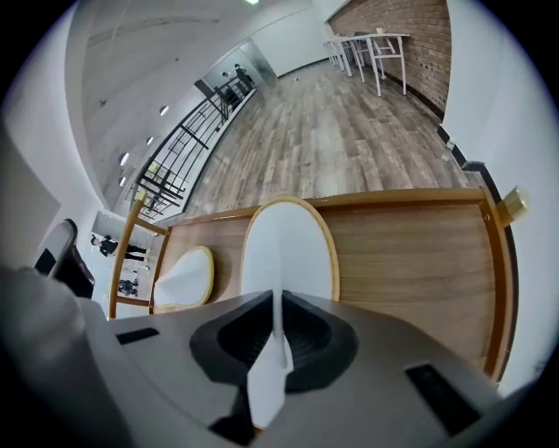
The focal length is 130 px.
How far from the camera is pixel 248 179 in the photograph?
1.423 m

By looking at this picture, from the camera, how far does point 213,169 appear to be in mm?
2132

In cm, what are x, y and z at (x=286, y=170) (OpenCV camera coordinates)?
(7.4, -53.6, 117.4)

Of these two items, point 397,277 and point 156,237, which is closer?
point 397,277

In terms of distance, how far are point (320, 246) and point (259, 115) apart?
10.193 feet

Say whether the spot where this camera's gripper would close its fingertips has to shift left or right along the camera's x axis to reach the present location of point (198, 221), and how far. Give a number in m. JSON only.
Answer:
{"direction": "left", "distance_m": 0.164}

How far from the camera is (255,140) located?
1749 mm

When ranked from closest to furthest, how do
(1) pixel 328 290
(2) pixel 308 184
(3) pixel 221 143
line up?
(1) pixel 328 290 < (2) pixel 308 184 < (3) pixel 221 143

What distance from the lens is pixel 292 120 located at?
149.2 cm

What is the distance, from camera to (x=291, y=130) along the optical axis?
139.3cm

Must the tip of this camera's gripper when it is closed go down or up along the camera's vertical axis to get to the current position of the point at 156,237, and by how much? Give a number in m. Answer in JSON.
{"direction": "down", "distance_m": 0.204}

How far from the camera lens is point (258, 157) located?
59.49 inches

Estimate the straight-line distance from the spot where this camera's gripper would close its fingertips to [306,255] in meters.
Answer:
0.045

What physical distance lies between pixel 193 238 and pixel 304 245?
0.248 meters

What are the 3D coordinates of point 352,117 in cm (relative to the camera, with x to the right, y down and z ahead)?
(75.6, -111.8, 100.9)

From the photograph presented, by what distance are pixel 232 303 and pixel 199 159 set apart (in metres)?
3.459

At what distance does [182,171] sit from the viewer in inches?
92.02

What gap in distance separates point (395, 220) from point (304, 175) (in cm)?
103.9

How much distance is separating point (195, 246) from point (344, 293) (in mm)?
269

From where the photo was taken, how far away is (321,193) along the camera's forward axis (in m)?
0.901

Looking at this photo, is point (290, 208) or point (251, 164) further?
point (251, 164)

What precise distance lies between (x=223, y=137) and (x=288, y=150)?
2495mm

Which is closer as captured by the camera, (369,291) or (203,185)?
(369,291)

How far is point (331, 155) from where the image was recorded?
0.977 m

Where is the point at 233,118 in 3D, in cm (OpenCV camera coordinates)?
(-129.8, -318.7, 311.3)

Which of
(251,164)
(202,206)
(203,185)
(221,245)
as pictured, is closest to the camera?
(221,245)

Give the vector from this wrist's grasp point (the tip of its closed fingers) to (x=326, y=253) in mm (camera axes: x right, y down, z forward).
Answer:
(52, -29, 11)
